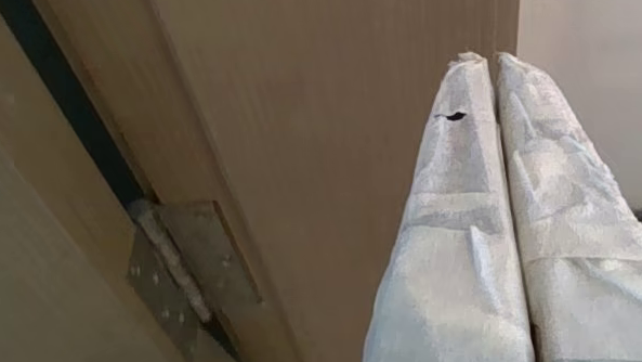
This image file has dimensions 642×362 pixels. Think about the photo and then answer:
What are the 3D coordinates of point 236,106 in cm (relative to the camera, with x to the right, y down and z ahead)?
(-4.9, -4.5, 43.3)

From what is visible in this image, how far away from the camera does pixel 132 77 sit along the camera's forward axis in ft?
1.444

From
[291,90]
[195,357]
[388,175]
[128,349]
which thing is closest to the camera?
[291,90]

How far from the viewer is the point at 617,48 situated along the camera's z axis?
0.599 metres

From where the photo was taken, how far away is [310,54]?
40.0 centimetres

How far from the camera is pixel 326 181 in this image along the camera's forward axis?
488 mm

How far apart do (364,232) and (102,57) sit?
220 millimetres

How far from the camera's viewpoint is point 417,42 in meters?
0.390

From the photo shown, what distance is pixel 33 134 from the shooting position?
1.337ft

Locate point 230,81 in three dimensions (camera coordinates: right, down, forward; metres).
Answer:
(-0.051, -0.057, 0.417)

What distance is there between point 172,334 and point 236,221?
109mm

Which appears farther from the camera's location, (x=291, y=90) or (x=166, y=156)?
(x=166, y=156)

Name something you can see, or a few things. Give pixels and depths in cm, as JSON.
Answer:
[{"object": "metal hinge", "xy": [181, 268], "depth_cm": 58.6}]

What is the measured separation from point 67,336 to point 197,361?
129 mm

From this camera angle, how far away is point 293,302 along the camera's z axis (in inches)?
24.17

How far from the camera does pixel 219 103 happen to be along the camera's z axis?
43.1cm

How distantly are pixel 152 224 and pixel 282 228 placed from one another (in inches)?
3.67

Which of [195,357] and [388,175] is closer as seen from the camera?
[388,175]
